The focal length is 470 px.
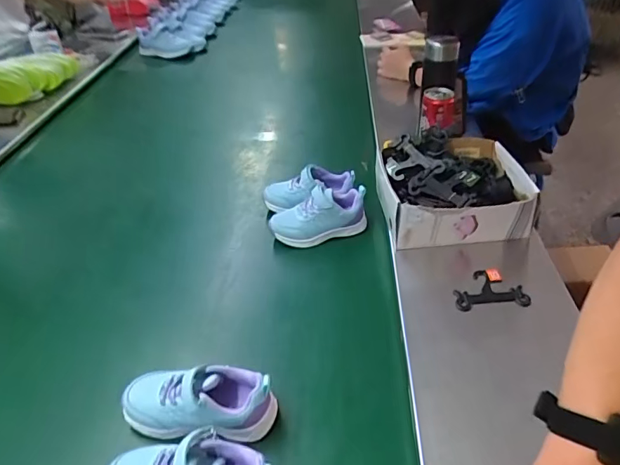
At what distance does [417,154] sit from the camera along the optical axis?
0.77 m

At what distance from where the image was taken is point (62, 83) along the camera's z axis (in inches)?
54.80

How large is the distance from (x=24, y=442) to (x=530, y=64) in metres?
1.20

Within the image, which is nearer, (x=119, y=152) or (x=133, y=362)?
(x=133, y=362)

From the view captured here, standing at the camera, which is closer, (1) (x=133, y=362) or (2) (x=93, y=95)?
(1) (x=133, y=362)

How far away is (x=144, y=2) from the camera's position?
7.432 feet

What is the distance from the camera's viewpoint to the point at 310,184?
820 mm

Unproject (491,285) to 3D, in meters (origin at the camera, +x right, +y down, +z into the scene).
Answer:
(0.262, 0.077, 0.654)

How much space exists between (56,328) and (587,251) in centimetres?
138.3

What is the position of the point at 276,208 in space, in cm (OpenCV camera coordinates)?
(-5.8, -4.2, 82.9)

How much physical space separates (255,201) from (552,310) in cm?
54.2

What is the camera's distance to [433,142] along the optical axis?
2.560ft

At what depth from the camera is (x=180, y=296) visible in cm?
74.2

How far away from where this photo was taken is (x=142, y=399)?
1.701 ft

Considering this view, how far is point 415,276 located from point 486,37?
623 millimetres

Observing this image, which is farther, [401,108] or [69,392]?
[401,108]

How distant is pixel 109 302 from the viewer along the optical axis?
74.7cm

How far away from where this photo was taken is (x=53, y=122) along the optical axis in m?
1.42

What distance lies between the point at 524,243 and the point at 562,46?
0.58m

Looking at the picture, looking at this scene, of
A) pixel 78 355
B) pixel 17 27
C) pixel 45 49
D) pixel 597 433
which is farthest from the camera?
pixel 17 27

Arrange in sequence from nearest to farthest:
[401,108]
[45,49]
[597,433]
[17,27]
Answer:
[597,433], [401,108], [45,49], [17,27]

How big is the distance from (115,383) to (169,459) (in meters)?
0.38

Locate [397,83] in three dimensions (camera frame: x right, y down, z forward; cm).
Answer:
(25.0, -42.4, 131.3)
